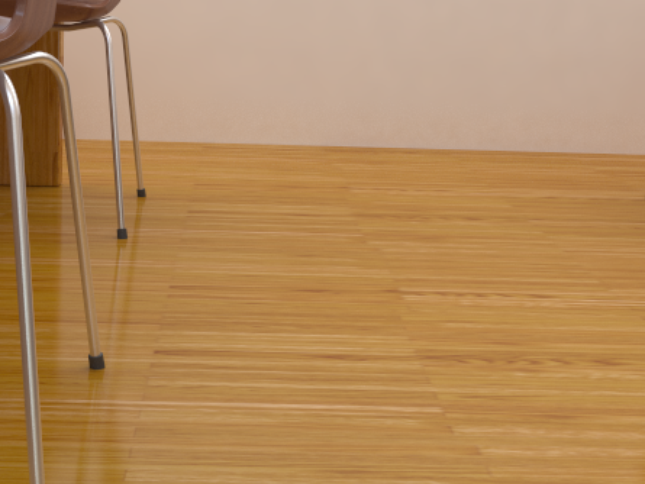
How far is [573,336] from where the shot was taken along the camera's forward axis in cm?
166

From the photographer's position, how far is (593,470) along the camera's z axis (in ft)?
4.01

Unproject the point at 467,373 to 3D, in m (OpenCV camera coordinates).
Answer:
(0.16, 0.15, 1.50)

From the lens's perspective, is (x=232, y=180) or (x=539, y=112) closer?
(x=232, y=180)

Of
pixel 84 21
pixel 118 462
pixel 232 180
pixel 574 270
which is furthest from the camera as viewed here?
pixel 232 180

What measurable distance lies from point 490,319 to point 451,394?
33 cm

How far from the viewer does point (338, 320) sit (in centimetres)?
169

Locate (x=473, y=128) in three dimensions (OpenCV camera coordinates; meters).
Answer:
(0.40, -0.30, 3.42)

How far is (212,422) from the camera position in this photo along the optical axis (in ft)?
4.26

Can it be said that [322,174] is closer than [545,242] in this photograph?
No

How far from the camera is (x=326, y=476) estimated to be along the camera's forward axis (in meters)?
1.18

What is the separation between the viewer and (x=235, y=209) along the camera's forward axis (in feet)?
8.03

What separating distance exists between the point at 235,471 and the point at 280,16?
2288 millimetres

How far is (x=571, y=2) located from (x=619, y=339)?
6.17ft

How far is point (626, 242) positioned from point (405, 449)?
114 cm

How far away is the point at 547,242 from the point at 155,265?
2.31 feet

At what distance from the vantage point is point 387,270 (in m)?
1.99

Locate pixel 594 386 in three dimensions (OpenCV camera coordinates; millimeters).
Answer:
(303, 159, 1470)

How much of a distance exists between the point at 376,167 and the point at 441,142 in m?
0.42

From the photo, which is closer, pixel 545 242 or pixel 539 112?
pixel 545 242

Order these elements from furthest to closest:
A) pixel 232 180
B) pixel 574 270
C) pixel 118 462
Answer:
pixel 232 180, pixel 574 270, pixel 118 462

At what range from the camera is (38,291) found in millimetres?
1775

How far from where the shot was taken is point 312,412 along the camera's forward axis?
1.34m
